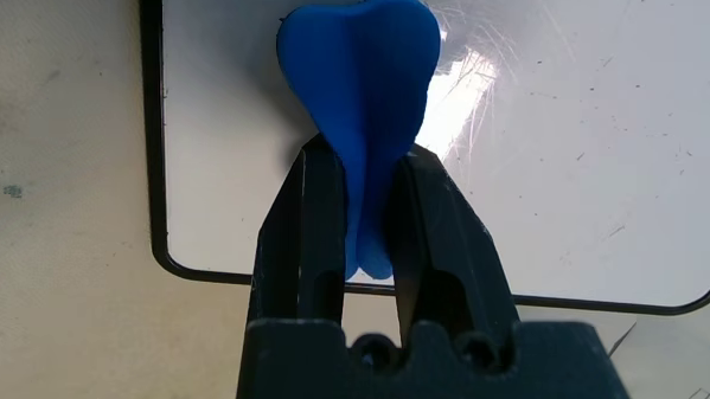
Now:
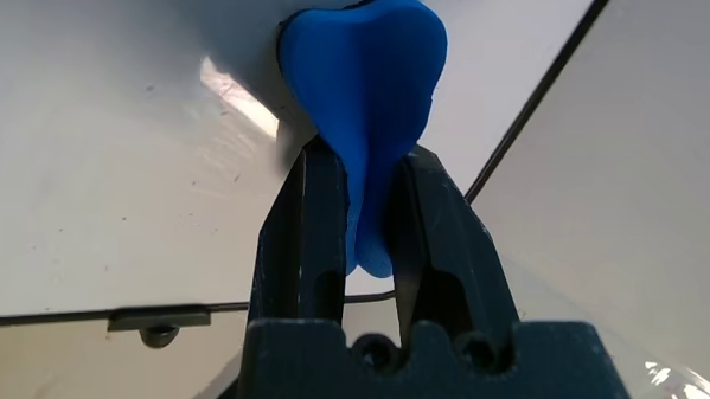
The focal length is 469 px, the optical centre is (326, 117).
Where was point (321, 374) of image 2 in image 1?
on the gripper
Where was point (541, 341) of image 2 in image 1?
on the gripper
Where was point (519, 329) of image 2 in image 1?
on the gripper
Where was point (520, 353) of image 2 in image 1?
on the gripper
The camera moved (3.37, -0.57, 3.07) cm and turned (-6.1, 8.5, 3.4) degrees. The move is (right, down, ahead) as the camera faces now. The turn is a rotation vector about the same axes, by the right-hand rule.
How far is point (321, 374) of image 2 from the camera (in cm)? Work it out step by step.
Match in image 1: it moves with the camera, so can't triangulate
Estimated depth ≈ 5.8 cm
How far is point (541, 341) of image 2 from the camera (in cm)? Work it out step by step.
Match in image 1: it moves with the camera, so can't triangulate
Estimated depth ≈ 6.3 cm
